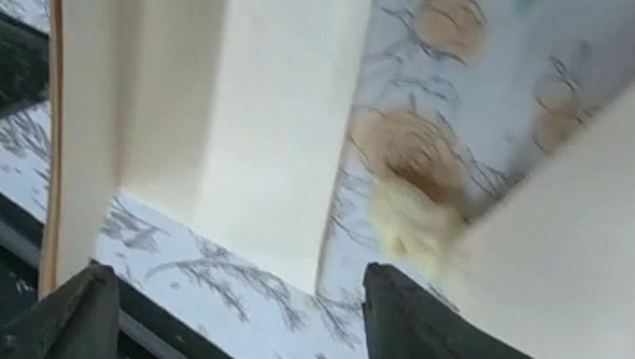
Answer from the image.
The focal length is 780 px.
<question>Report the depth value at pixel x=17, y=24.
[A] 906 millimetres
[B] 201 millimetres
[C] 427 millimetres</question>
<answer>B</answer>
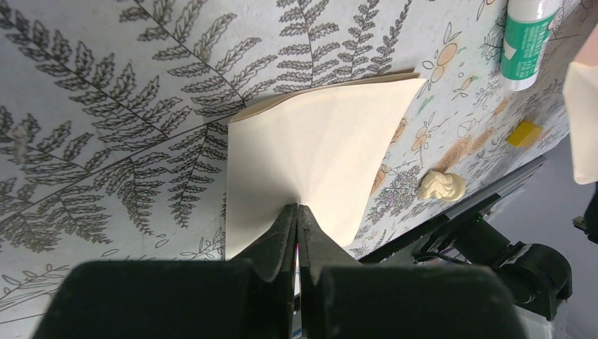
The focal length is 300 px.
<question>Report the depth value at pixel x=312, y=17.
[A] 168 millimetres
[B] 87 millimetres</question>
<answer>B</answer>
